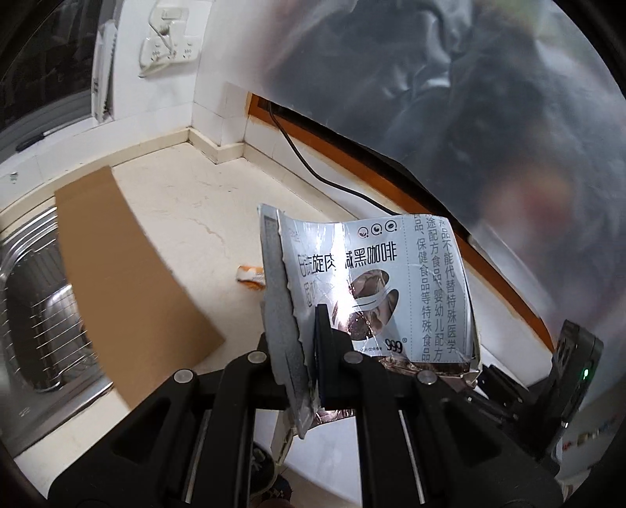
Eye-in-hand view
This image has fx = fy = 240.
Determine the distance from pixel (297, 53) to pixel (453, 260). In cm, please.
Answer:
35.6
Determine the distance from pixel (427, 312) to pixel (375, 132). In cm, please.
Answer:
27.7
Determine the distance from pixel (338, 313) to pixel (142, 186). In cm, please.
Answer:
48.9
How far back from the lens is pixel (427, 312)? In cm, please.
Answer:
10.7
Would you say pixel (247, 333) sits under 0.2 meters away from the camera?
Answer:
No.
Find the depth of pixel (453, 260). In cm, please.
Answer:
11.0
